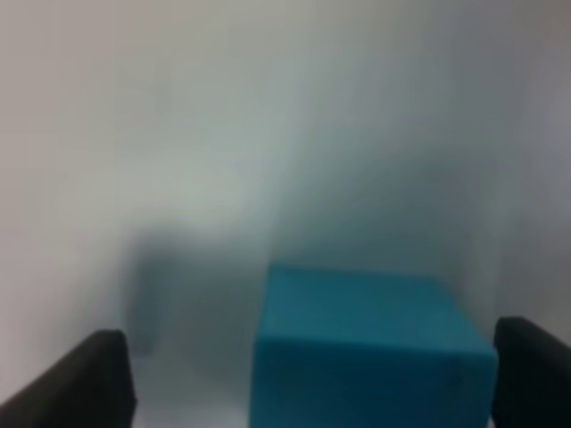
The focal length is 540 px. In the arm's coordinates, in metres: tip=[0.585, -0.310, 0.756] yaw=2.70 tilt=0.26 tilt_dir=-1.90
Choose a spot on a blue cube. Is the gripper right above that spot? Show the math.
Blue cube: pixel (376, 349)
Going straight down, the gripper lands at: (304, 355)
Gap right in the picture ≈ 0.011 m
Gap up in the picture ≈ 0.015 m
Picture right, in the arm's axes = (cos(yaw), sin(yaw)) = (cos(2.70), sin(2.70)) = (-0.904, 0.427)
Picture up, in the arm's axes = (-sin(yaw), cos(yaw)) = (-0.427, -0.904)
Move = gap right × picture right + gap up × picture up = 0.011 × (-0.904, 0.427) + 0.015 × (-0.427, -0.904) = (-0.016, -0.009) m
New position = tip + move = (0.585, -0.310) + (-0.016, -0.009) = (0.569, -0.319) m
Length of the move = √((-0.016)² + (-0.009)²) = 0.018 m
Lined up (within 0.02 m)? 0.018 < 0.02, so yes
